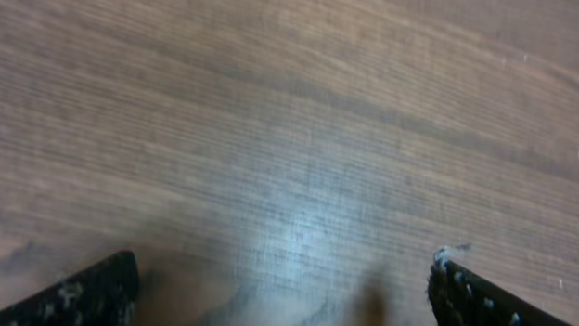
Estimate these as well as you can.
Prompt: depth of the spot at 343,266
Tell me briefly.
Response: About 11.5 cm from the camera.

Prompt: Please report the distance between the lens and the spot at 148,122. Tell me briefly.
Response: Somewhere near 11.8 cm.

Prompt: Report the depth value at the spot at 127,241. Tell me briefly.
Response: Roughly 10.2 cm from the viewpoint.

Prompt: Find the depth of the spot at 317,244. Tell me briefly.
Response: Around 11.5 cm.

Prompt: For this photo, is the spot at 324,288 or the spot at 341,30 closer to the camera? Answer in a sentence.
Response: The spot at 324,288 sits closer.

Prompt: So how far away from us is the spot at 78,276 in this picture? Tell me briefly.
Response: 7.3 cm or so.

